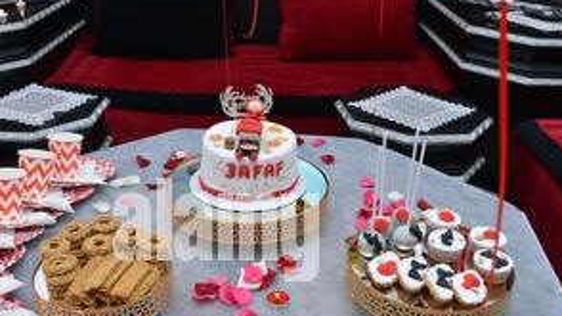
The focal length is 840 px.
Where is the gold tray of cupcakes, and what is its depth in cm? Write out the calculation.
Position in the image: (431, 274)
Endpoints: (348, 261), (511, 288)
Span in pixels = √((511 - 348)² + (288 - 261)²) = 165 px
Actual span ≈ 29.0 cm
Depth = focal length × actual span / span in pixels = 840 × 29.0 / 165 = 147.6 cm
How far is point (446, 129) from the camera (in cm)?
239.6
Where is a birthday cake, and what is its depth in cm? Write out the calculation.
Position in the image: (249, 158)
Endpoints: (243, 96), (253, 207)
Span in pixels = √((253 - 243)² + (207 - 96)²) = 111 px
Actual span ≈ 23.0 cm
Depth = focal length × actual span / span in pixels = 840 × 23.0 / 111 = 174.1 cm
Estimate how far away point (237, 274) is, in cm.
165.4
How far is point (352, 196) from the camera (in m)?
1.918
